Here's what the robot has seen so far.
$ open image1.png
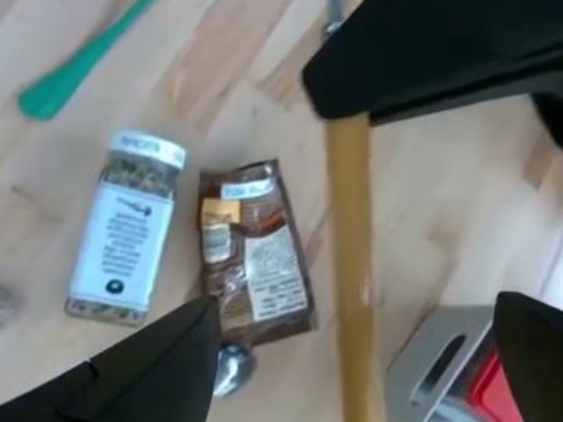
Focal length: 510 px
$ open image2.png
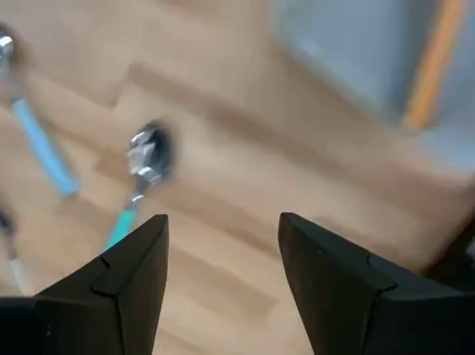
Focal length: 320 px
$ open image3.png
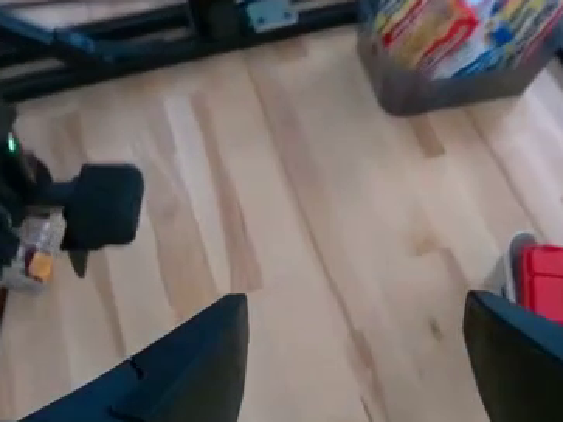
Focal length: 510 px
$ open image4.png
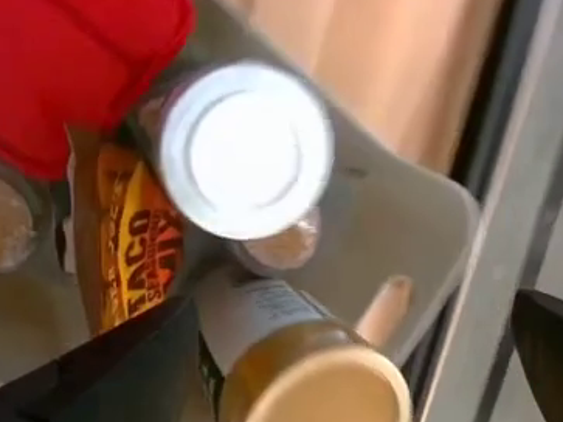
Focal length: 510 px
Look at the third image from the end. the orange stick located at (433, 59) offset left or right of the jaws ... 5 inches to the right
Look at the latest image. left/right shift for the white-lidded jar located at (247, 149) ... 1 inch to the left
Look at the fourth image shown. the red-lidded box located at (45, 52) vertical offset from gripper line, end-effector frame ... 2 inches up
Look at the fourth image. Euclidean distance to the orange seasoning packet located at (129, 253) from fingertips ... 3 inches
